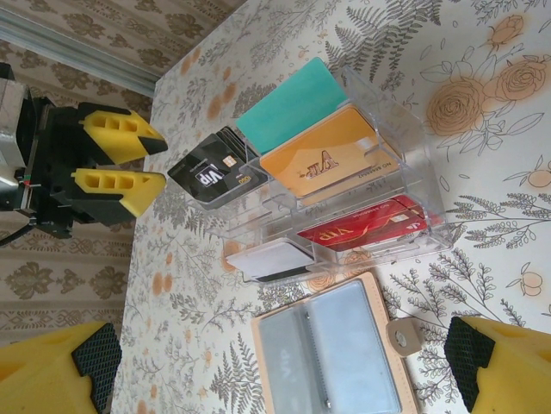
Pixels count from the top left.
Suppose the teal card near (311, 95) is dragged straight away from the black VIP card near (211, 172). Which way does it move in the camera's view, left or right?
Right
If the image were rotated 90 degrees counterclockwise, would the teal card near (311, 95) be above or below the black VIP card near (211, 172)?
Above
